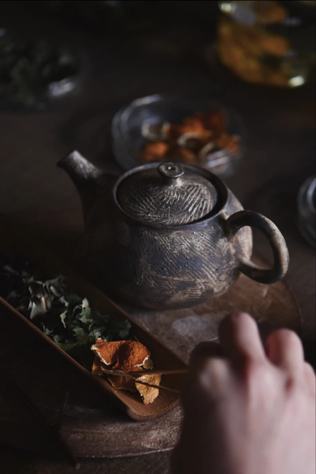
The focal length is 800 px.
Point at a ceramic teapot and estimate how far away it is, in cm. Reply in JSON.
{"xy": [169, 234], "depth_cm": 53.6}
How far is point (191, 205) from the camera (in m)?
0.544
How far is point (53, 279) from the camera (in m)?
0.578
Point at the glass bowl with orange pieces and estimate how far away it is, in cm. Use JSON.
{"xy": [178, 134], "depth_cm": 80.0}
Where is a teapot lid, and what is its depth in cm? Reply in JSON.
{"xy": [167, 194], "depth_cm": 54.5}
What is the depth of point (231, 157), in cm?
76.3
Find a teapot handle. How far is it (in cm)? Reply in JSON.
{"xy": [272, 240], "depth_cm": 52.9}
